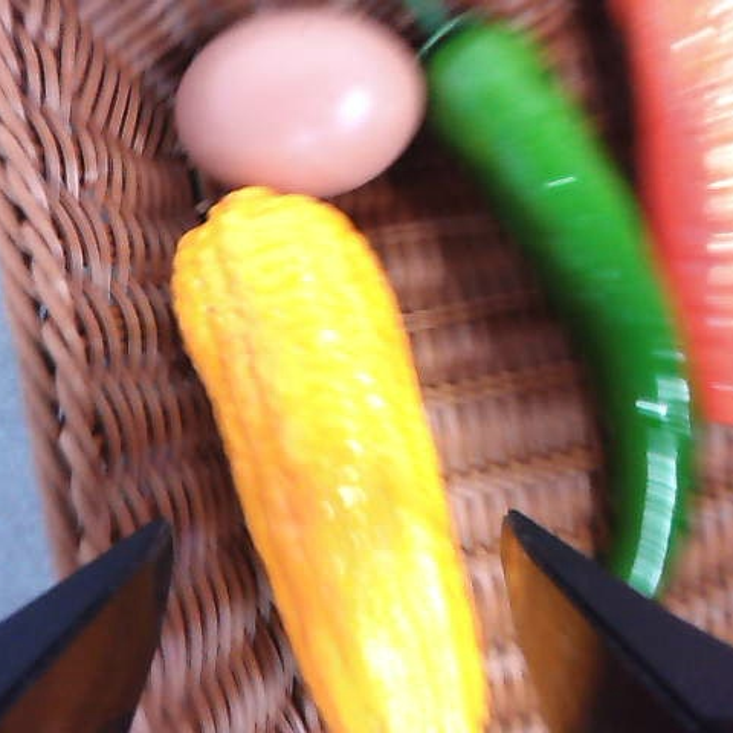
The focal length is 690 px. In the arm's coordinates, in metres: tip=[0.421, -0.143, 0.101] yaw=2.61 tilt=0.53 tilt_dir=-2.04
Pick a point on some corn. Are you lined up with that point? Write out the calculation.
Corn: pixel (329, 613)
Where the gripper would land: (348, 528)
Error right in the image: about -0.004 m
Error up in the image: about -0.017 m
Image right, in the arm's axes = (cos(yaw), sin(yaw)) = (cos(2.61), sin(2.61)) = (-0.862, 0.507)
Image up, in the arm's axes = (-sin(yaw), cos(yaw)) = (-0.507, -0.862)
Move = error right * image right + error up * image up = -0.004 * (-0.862, 0.507) + (-0.017) * (-0.507, -0.862) = (0.012, 0.013) m
New position = tip + move = (0.421, -0.143) + (0.012, 0.013) = (0.433, -0.130) m
Length of the move = sqrt(0.012^2 + 0.013^2) = 0.018 m
Lined up (within 0.02 m)? 0.018 < 0.02, so yes
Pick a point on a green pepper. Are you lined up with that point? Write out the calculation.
Green pepper: pixel (573, 260)
Where the gripper would land: (348, 528)
Error right in the image: about 0.054 m
Error up in the image: about 0.062 m
Image right, in the arm's axes = (cos(yaw), sin(yaw)) = (cos(2.61), sin(2.61)) = (-0.862, 0.507)
Image up, in the arm's axes = (-sin(yaw), cos(yaw)) = (-0.507, -0.862)
Move = error right * image right + error up * image up = 0.054 * (-0.862, 0.507) + 0.062 * (-0.507, -0.862) = (-0.078, -0.026) m
New position = tip + move = (0.421, -0.143) + (-0.078, -0.026) = (0.343, -0.169) m
Length of the move = sqrt((-0.078)^2 + (-0.026)^2) = 0.082 m
Lined up (within 0.02 m)? 0.082 >= 0.02, so no
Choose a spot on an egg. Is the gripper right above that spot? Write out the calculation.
Egg: pixel (300, 100)
Where the gripper would land: (348, 528)
Error right in the image: about -0.010 m
Error up in the image: about 0.096 m
Image right, in the arm's axes = (cos(yaw), sin(yaw)) = (cos(2.61), sin(2.61)) = (-0.862, 0.507)
Image up, in the arm's axes = (-sin(yaw), cos(yaw)) = (-0.507, -0.862)
Move = error right * image right + error up * image up = -0.010 * (-0.862, 0.507) + 0.096 * (-0.507, -0.862) = (-0.040, -0.088) m
New position = tip + move = (0.421, -0.143) + (-0.040, -0.088) = (0.381, -0.231) m
Length of the move = sqrt((-0.040)^2 + (-0.088)^2) = 0.097 m
Lined up (within 0.02 m)? 0.097 >= 0.02, so no
